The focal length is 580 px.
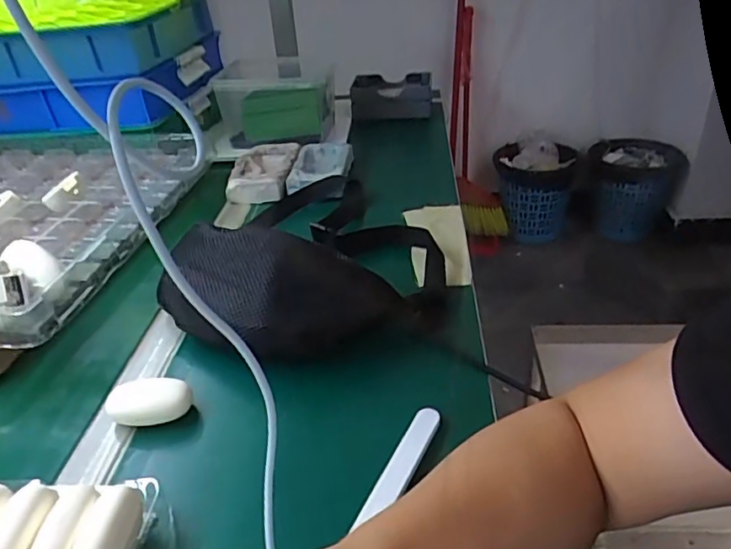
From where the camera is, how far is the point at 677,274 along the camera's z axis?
1.674m

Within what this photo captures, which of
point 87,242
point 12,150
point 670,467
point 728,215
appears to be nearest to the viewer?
point 670,467

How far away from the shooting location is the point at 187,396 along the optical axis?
488 millimetres

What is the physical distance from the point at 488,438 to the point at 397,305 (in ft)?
0.655

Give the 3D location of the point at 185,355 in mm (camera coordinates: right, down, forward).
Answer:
(-175, 79, 561)

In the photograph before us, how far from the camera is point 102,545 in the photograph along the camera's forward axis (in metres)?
0.355

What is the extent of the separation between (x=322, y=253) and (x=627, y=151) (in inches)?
57.30

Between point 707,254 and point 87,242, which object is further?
point 707,254

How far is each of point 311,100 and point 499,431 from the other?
0.695 metres

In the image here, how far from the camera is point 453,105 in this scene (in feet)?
5.339

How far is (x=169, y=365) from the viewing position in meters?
0.558

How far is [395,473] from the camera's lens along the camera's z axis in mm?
423

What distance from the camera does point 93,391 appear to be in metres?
0.633

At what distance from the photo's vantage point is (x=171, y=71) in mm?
899

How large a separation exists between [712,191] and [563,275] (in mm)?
456

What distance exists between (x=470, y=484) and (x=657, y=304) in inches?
62.17

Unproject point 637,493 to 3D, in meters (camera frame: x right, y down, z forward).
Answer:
(0.160, 0.129, 0.339)

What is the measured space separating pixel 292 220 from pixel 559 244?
3.937 feet

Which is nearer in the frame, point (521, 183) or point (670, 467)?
point (670, 467)

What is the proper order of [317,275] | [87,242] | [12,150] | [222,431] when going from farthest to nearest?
[12,150] > [87,242] > [317,275] > [222,431]

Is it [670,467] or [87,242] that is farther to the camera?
[87,242]

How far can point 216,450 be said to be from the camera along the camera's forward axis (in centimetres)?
46.7

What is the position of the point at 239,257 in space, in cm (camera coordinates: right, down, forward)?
(-11.8, -1.6, 54.1)
